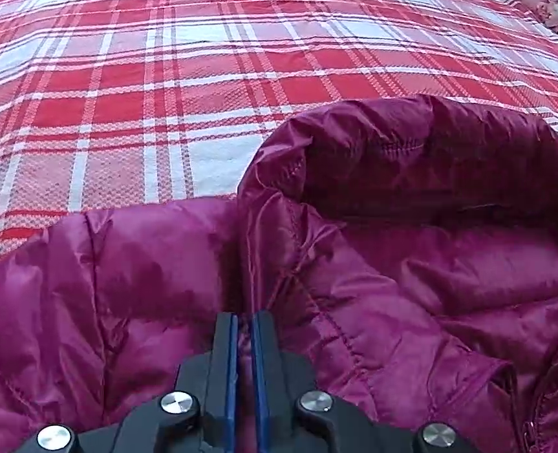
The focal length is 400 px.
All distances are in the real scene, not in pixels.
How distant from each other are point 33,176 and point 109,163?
42mm

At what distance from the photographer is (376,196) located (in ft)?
0.449

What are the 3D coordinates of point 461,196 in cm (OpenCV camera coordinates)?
(7.3, -1.1, 14.6)

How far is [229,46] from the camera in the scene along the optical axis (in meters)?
0.285

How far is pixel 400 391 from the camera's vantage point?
0.320 feet

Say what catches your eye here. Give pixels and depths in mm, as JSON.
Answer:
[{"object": "purple jacket", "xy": [429, 292], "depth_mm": 133}, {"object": "plaid bed", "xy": [79, 86], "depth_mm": 229}]

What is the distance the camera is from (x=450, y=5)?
1.599ft

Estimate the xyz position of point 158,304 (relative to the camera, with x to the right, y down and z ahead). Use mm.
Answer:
(-34, 23, 110)

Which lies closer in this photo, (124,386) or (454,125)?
(124,386)

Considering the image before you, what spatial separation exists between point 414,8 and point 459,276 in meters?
0.433

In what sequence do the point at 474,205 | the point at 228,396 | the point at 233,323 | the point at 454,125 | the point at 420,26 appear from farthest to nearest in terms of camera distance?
the point at 420,26, the point at 474,205, the point at 454,125, the point at 233,323, the point at 228,396

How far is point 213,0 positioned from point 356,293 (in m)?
0.355

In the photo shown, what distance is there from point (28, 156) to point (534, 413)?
262mm

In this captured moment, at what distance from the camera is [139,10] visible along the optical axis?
1.053 ft

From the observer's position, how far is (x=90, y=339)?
100 millimetres

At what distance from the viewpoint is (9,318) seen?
0.095 metres

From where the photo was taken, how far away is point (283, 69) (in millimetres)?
270

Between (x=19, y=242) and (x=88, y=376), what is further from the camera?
(x=19, y=242)
